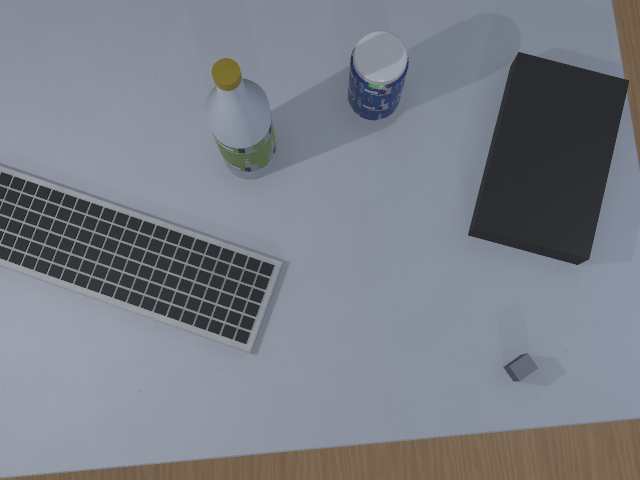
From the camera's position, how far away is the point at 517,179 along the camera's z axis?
111.3 cm

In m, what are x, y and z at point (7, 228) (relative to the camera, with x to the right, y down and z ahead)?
(-0.422, -0.016, 1.140)

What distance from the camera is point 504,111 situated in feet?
3.706

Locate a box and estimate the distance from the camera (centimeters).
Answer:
[549, 159], 111.7 centimeters

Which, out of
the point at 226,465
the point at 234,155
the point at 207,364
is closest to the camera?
the point at 234,155

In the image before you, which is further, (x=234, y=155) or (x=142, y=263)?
(x=142, y=263)

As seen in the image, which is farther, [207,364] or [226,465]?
[226,465]

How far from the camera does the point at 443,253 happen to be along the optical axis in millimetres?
1148

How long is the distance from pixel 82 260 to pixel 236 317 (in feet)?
0.730

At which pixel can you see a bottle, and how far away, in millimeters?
(241, 122), 963 millimeters

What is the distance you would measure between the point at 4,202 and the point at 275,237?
371 mm

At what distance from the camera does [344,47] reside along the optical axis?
1203mm

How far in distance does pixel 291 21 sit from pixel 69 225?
42.4cm

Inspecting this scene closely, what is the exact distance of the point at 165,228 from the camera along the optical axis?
1139 mm

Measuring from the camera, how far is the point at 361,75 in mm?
1046

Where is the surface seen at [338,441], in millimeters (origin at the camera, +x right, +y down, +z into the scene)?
(24, 263, 1104)

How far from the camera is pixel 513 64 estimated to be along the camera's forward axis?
1.163 meters

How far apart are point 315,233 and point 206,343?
20.8cm

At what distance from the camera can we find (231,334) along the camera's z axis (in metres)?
1.113
